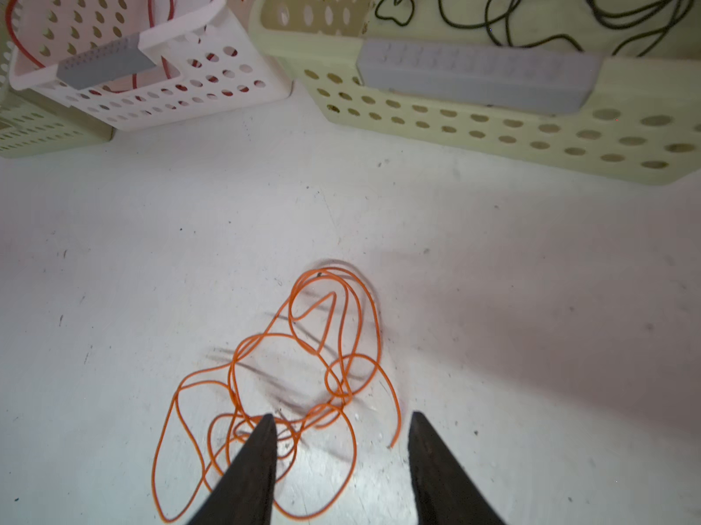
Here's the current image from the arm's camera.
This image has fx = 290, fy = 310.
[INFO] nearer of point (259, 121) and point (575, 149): point (575, 149)
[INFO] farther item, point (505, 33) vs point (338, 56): point (505, 33)
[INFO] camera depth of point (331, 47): 12.2 centimetres
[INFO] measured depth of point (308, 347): 19.3 centimetres
